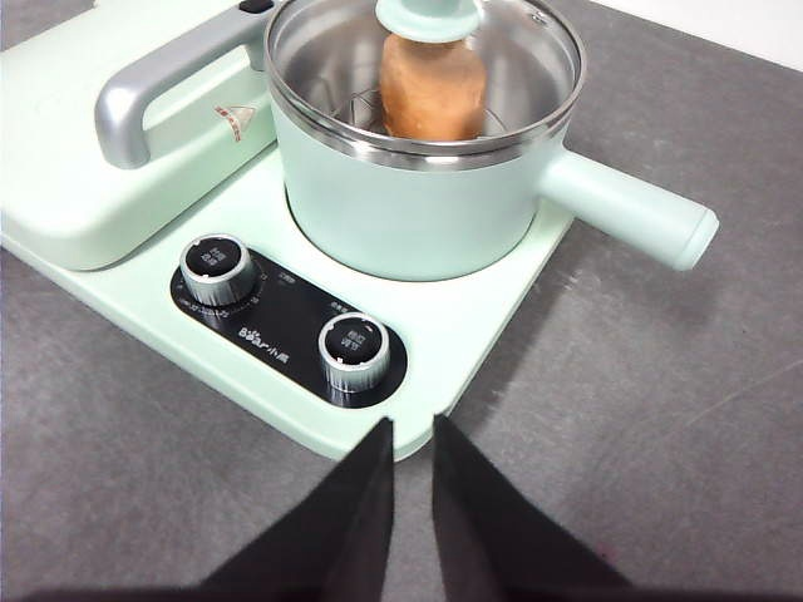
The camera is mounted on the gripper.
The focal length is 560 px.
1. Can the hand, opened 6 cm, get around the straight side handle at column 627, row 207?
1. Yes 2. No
1. Yes
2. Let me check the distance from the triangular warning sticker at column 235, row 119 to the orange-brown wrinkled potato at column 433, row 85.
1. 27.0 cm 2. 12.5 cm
2. 12.5 cm
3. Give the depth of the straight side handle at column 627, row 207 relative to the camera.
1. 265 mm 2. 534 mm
1. 265 mm
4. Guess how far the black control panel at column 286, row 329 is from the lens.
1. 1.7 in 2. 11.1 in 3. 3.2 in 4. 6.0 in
2. 11.1 in
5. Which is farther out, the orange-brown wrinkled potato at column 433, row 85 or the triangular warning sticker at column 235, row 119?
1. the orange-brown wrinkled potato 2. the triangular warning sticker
2. the triangular warning sticker
